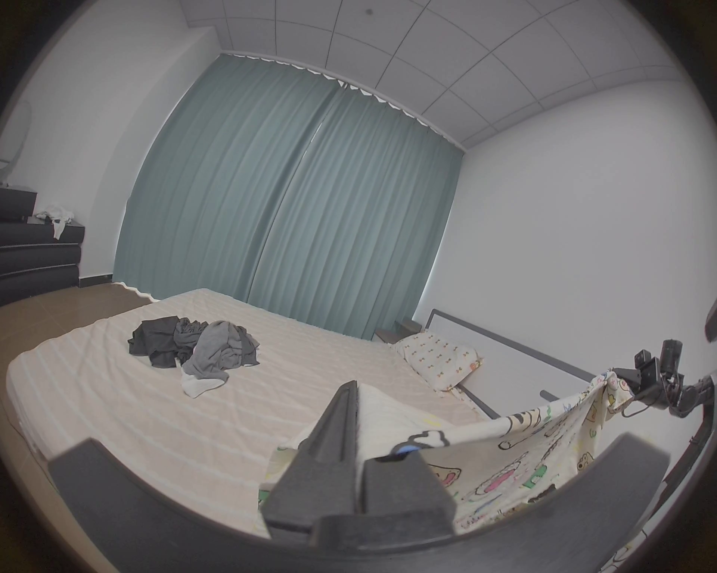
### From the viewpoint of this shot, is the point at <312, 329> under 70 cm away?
Nope

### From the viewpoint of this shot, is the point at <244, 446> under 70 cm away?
Yep

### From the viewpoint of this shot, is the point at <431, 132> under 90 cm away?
Nope

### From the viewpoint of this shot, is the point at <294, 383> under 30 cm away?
Nope

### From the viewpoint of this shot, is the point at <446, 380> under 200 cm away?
Yep

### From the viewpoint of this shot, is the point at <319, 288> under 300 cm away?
Yep

